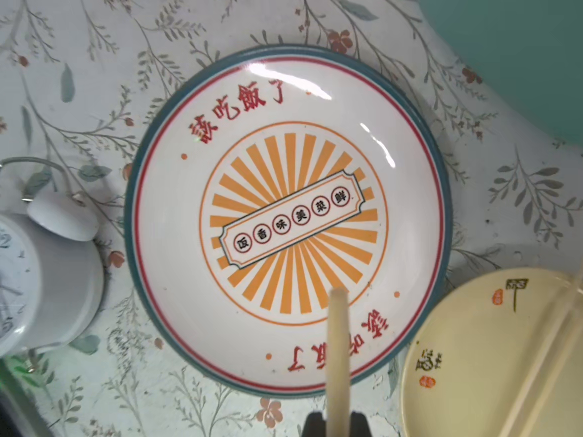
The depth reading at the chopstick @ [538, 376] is 21.1 cm.
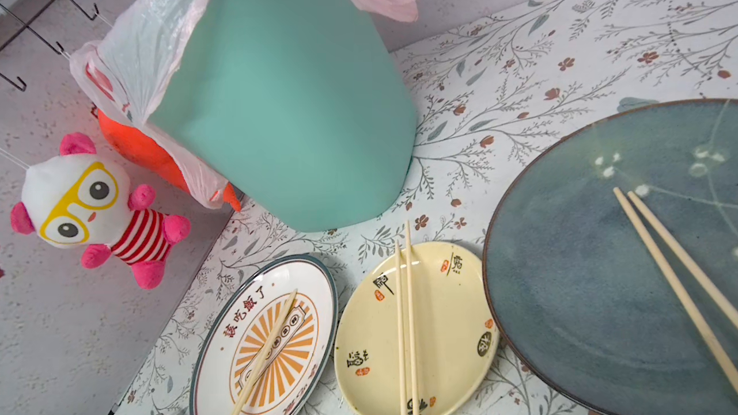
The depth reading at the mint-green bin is 32.3 cm.
